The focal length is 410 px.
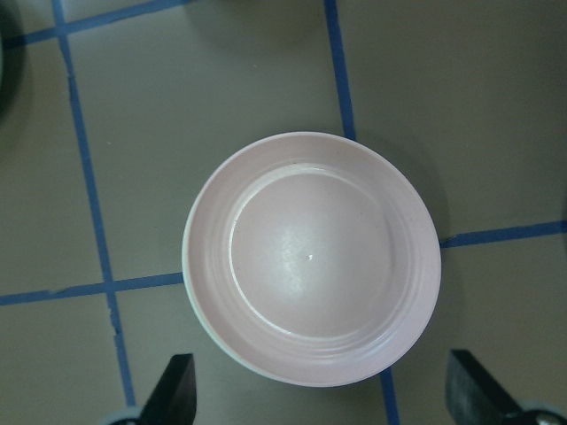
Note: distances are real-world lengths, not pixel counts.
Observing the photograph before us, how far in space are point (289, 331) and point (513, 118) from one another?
25.3cm

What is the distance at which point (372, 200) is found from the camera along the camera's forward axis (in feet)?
1.105

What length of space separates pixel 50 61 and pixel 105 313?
245 mm

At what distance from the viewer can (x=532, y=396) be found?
335 millimetres

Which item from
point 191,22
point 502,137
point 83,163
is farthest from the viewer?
point 83,163

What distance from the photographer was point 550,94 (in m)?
0.319

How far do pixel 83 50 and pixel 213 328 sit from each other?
280mm

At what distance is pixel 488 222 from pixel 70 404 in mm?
425

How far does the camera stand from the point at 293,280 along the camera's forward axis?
1.162 feet

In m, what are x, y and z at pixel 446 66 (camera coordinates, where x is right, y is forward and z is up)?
(0.129, 0.330, 0.119)

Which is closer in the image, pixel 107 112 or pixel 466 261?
pixel 466 261

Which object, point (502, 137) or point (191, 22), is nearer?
point (502, 137)

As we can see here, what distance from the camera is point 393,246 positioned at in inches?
13.27

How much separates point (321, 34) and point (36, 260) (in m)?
0.341

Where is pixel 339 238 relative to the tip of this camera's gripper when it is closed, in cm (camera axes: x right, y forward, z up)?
(3.3, 18.5, 3.7)

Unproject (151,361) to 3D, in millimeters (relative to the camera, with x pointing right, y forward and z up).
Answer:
(-127, 388, -140)

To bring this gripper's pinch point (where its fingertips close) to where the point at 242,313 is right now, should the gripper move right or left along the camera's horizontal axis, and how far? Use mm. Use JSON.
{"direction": "left", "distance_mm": 50}

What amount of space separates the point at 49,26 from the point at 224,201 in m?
0.241

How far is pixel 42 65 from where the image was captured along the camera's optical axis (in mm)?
387

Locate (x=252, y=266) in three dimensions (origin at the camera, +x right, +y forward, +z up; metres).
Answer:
(-0.029, 0.358, -0.045)

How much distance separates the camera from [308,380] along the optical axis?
0.337 m

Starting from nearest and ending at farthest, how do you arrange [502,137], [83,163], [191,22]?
[502,137] < [191,22] < [83,163]

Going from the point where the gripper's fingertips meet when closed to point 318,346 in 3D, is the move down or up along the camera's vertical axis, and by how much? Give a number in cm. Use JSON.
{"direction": "down", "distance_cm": 5.5}

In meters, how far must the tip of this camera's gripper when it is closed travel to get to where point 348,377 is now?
0.192

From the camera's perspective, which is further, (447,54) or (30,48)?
(30,48)

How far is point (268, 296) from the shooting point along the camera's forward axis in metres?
0.358

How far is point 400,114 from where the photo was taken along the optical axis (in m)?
0.338
